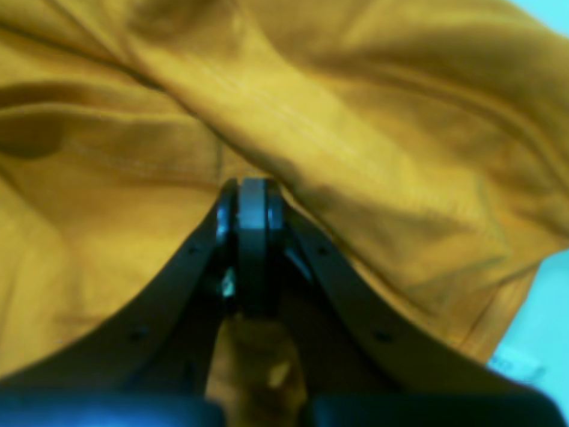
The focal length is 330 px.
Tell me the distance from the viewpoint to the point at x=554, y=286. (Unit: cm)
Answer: 14.3
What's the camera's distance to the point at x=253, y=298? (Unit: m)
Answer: 0.094
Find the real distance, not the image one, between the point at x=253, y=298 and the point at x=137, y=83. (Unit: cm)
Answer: 8.9
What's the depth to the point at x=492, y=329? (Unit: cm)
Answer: 12.4
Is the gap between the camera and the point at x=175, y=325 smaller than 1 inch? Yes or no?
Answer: no
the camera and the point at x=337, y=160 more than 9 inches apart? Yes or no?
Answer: no
